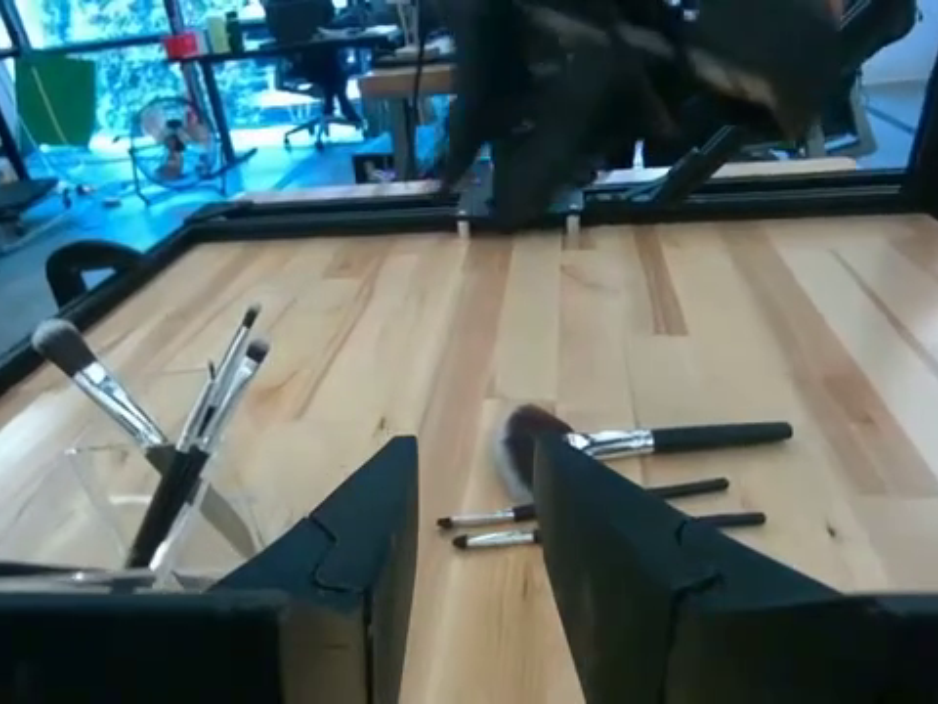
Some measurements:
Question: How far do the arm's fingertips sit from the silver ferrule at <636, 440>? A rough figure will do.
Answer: The fingertips are 26 centimetres from the silver ferrule at <636, 440>.

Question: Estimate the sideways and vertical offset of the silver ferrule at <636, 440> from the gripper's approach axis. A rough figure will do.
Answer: The in-plane displacement from the gripper axis to the silver ferrule at <636, 440> amounts to 10 centimetres right and 10 centimetres down.

